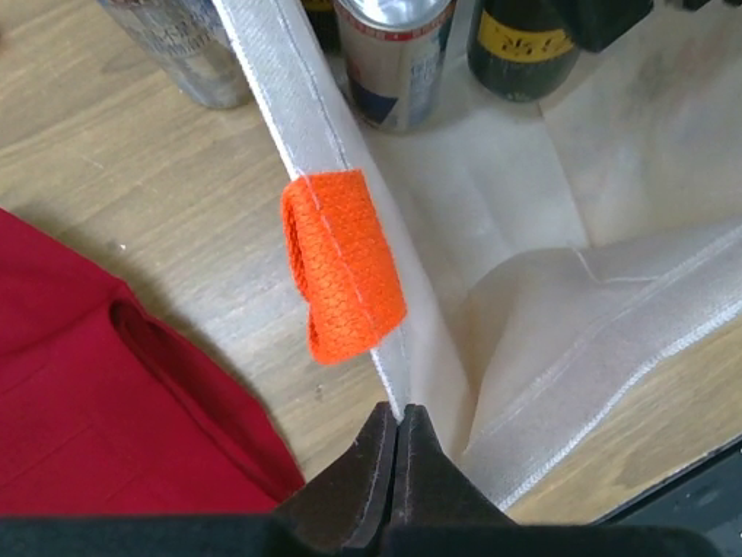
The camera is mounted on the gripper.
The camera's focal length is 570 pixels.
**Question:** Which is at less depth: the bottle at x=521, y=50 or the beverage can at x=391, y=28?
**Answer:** the beverage can

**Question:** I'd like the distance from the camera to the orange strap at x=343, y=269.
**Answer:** 5 inches

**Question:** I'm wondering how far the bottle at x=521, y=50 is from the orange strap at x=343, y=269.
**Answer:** 7 inches

